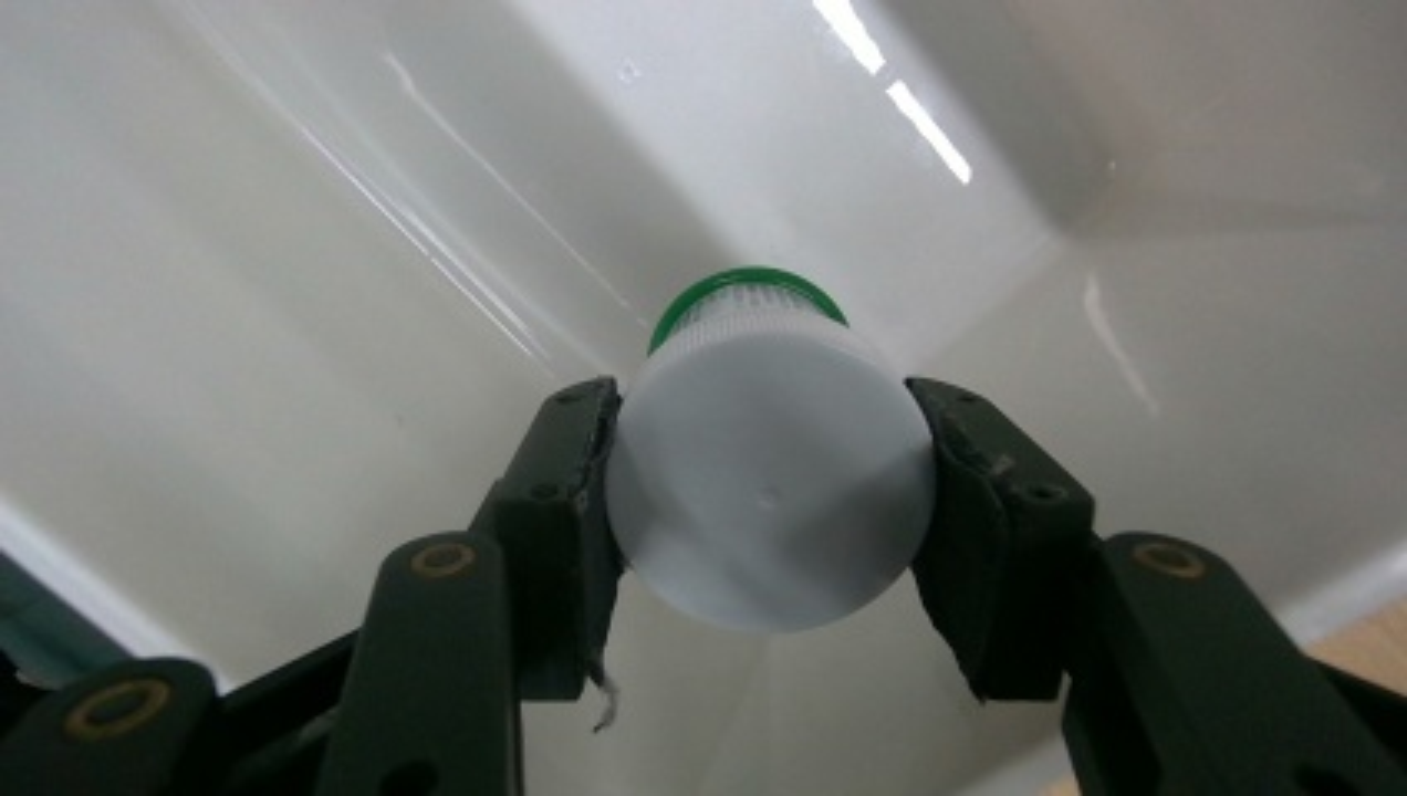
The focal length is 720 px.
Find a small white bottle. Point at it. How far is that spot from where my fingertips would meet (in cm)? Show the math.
Where the fingertips would meet: pixel (759, 439), depth ≈ 11.2 cm
Small white bottle: pixel (768, 469), depth ≈ 7.6 cm
Forward = object depth − fingertip depth = 7.6 − 11.2 = -3.6 cm
Right of the fingertips ≈ -0.2 cm
Down from the fingertips ≈ 0.1 cm
Straight-line distance = √(forward² + right² + down²) = √((-3.6)² + (-0.2)² + 0.1²) = 3.6 cm
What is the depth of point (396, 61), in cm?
18.4
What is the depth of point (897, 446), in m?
0.077
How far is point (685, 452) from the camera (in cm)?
7.5
